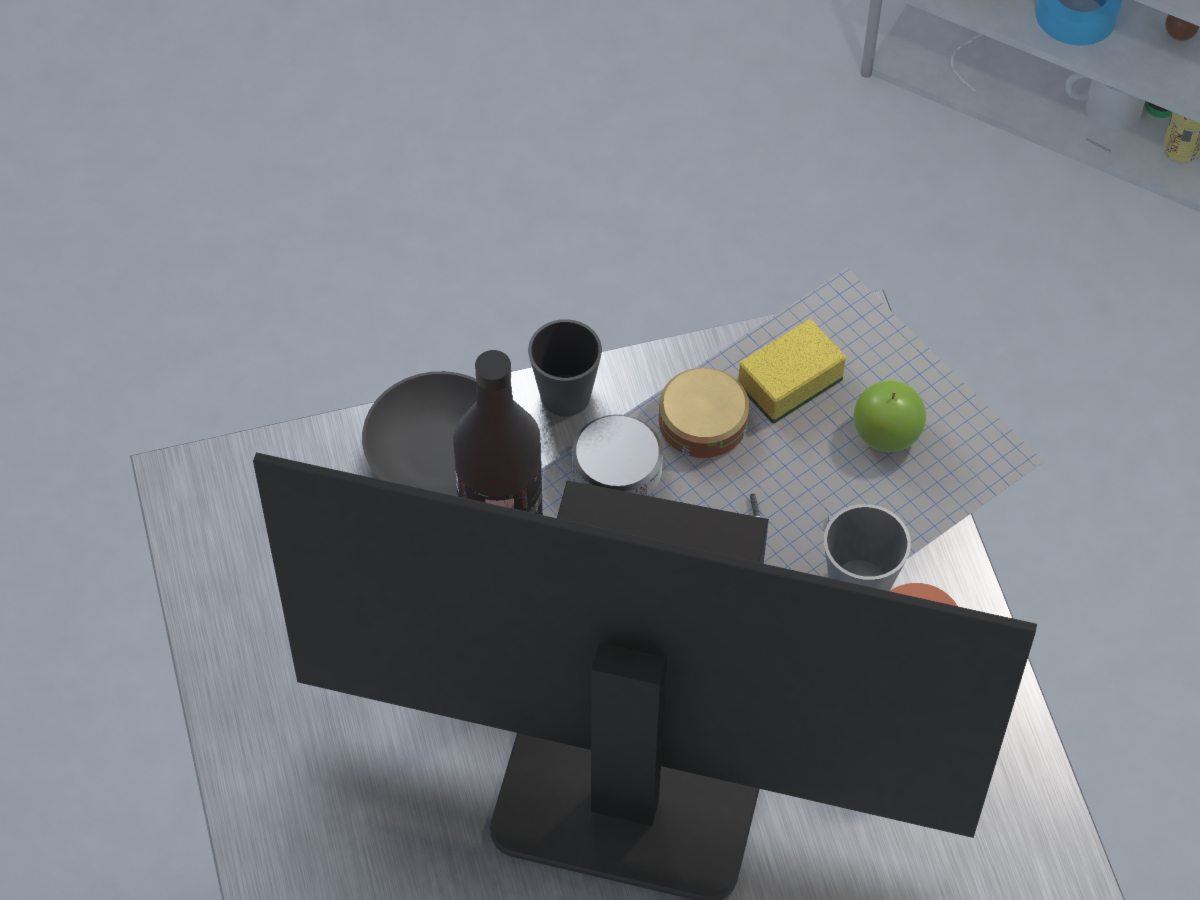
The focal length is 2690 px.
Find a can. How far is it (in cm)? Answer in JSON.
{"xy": [618, 455], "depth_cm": 250.5}
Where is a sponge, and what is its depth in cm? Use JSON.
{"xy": [791, 371], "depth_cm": 254.9}
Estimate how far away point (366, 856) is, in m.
2.330
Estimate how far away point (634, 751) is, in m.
2.219
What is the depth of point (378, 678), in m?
2.286
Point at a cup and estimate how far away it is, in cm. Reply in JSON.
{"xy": [565, 365], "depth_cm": 258.0}
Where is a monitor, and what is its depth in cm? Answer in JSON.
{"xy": [639, 673], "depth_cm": 211.2}
